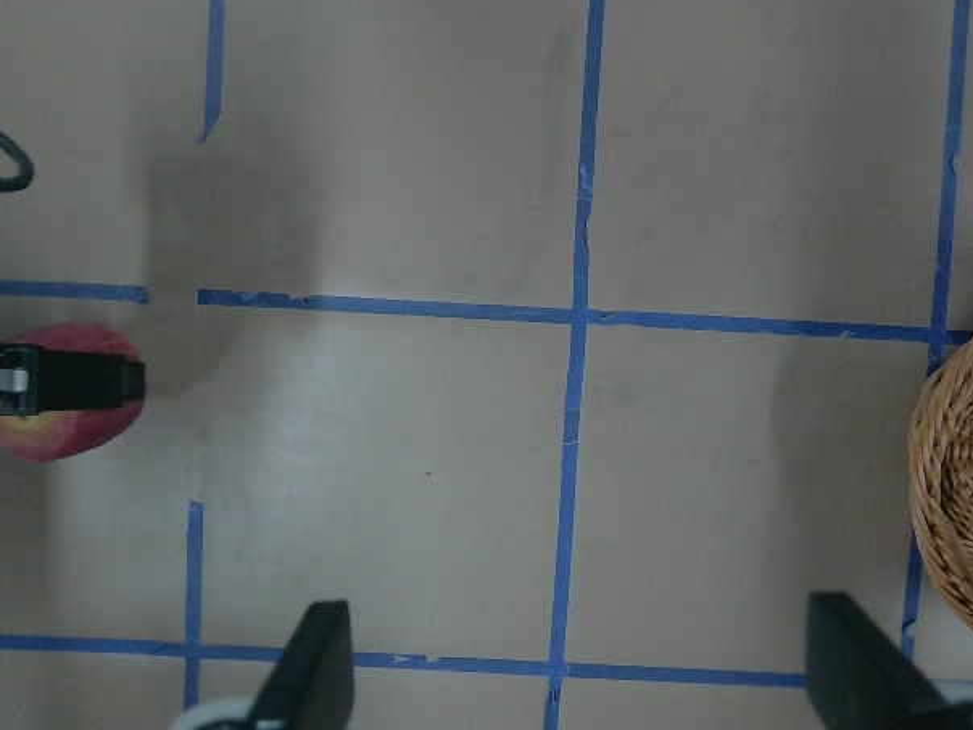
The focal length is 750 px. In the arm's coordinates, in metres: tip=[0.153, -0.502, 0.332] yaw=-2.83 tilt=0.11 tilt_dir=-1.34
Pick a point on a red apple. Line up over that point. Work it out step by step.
Red apple: pixel (52, 435)
Spot straight below the gripper: (535, 432)
Offset right in the picture ≈ -0.257 m
Offset up in the picture ≈ 0.017 m
Picture right, in the arm's axes = (cos(yaw), sin(yaw)) = (cos(-2.83), sin(-2.83)) = (-0.952, -0.307)
Picture up, in the arm's axes = (-sin(yaw), cos(yaw)) = (0.307, -0.952)
Move = offset right × picture right + offset up × picture up = -0.257 × (-0.952, -0.307) + 0.017 × (0.307, -0.952) = (0.250, 0.063) m
New position = tip + move = (0.153, -0.502) + (0.250, 0.063) = (0.403, -0.439) m
Length of the move = √(0.250² + 0.063²) = 0.258 m
Lined up before the move (within 0.02 m)? 0.258 ≥ 0.02, so no
